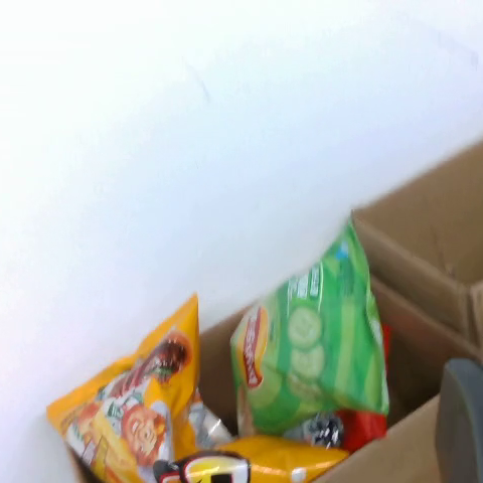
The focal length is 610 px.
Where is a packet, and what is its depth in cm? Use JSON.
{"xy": [255, 458], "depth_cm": 42.9}
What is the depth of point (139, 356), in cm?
49.9
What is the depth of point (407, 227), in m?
0.648
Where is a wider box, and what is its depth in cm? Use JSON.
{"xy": [438, 238], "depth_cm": 67.4}
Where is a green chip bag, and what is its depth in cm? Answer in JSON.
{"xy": [308, 344], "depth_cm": 41.7}
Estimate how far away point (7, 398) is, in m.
0.552
